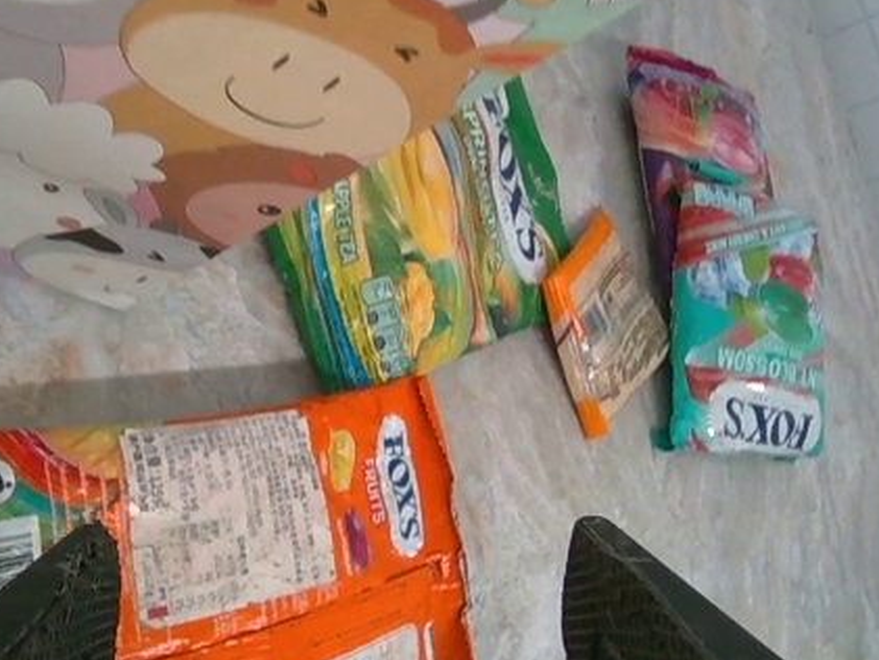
[request] Held up as a printed transparency and seen from its reverse side, which side of the yellow-orange packet at (610, 331) would the green packet at (420, 262) be on, left or right?
[reply] right
[request] Which way would a fan aimed from the yellow-orange packet at (610, 331) at the teal packet at (748, 339) push the air, right or left as seen by the camera?
[reply] right
[request] If a background remover erased everything farther away than the nearer of the teal packet at (748, 339) and the orange packet at (295, 596), would the teal packet at (748, 339) be erased?
[reply] yes
[request] In a frame centered on the teal packet at (748, 339) with image x pointing right, is the x coordinate of the orange packet at (295, 596) positive or negative?
[reply] negative
[request] In a depth map from this camera where larger values mean farther, would the orange packet at (295, 596) have a smaller value than the yellow-orange packet at (610, 331)?
[reply] yes
